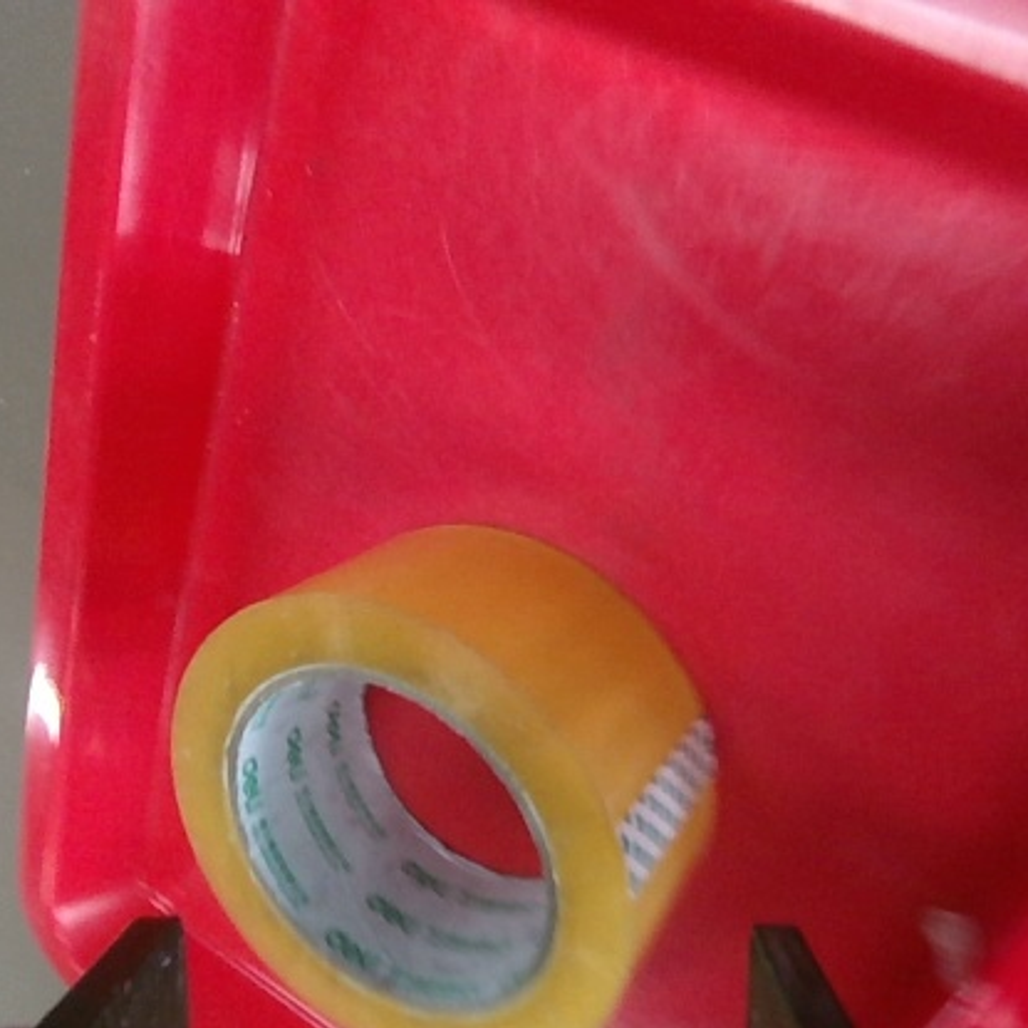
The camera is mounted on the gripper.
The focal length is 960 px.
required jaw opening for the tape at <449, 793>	109mm
